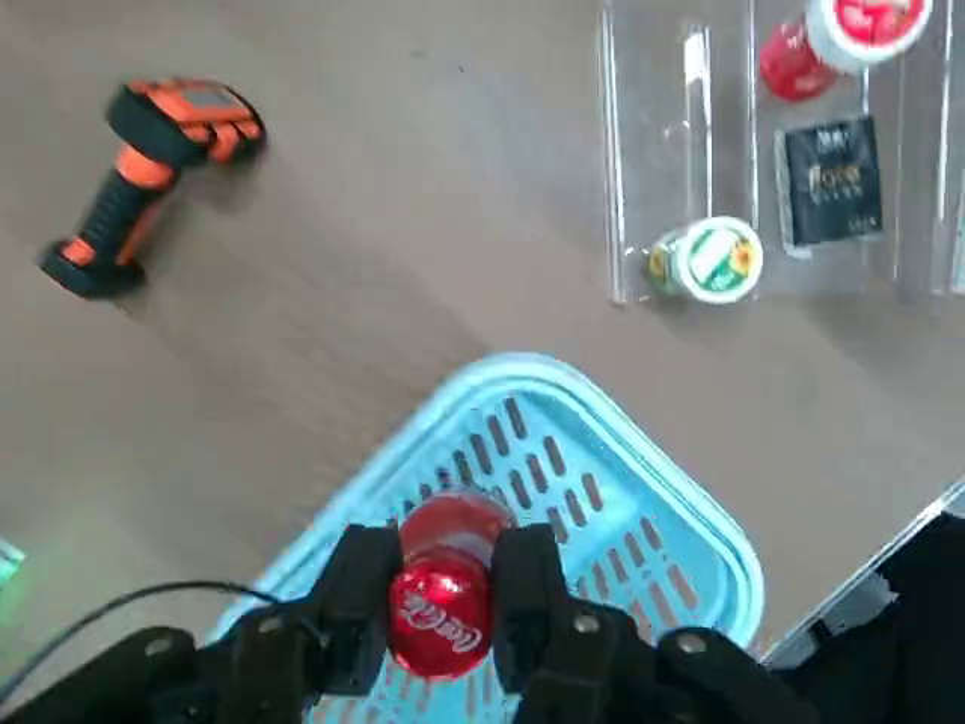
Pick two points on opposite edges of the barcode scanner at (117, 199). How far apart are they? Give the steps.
Actual size: about 20.0 cm
Edges: (49, 277), (221, 83)
Apparent size = sqrt((221 - 49)^2 + (277 - 83)^2) = 259 px
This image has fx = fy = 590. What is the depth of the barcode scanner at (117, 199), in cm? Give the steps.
Distance from the camera = focal length * actual size / apparent size = 590 * 20.0 / 259 = 45.6 cm
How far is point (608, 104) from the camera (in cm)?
47.1
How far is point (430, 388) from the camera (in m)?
0.513
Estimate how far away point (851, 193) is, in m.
0.360
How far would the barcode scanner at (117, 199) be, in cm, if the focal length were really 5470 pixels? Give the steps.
Distance from the camera = focal length * actual size / apparent size = 5470 * 20.0 / 259 = 422.4 cm
